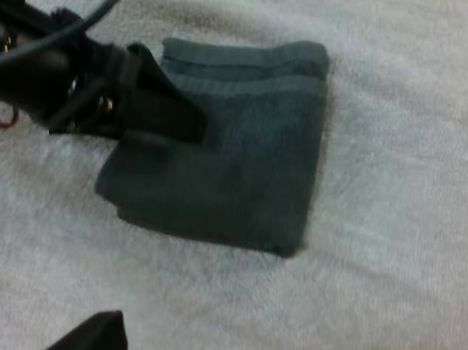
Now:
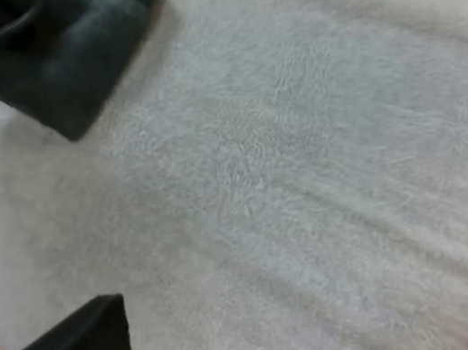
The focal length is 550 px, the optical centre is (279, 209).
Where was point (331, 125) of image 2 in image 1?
hidden
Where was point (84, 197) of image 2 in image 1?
out of view
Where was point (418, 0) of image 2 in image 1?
out of view
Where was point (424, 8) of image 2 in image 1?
[250, 4]
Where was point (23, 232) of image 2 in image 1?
out of view
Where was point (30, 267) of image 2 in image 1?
out of view
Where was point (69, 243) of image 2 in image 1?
out of view
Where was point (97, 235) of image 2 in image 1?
out of view
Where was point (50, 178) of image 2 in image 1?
out of view
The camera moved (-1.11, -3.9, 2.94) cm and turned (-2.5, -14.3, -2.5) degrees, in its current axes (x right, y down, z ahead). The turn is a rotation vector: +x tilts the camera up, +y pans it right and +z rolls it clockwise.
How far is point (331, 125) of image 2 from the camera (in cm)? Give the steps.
In image 1: hidden, so can't triangulate
Depth ≈ 41.4 cm
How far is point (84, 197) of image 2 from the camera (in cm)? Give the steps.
In image 1: out of view, so can't triangulate
Depth ≈ 46.6 cm
